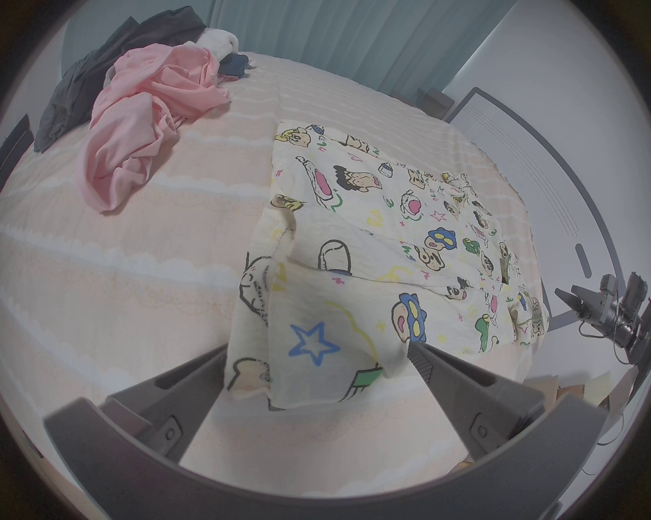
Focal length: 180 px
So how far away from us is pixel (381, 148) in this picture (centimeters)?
It's about 28.5 centimeters away.
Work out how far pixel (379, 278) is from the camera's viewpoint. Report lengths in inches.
Around 4.6 inches.
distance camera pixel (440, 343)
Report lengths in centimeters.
About 12.0 centimeters from the camera.
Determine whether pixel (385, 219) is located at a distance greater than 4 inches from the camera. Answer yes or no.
yes
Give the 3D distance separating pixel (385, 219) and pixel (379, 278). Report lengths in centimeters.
It comes to 8.8 centimeters.
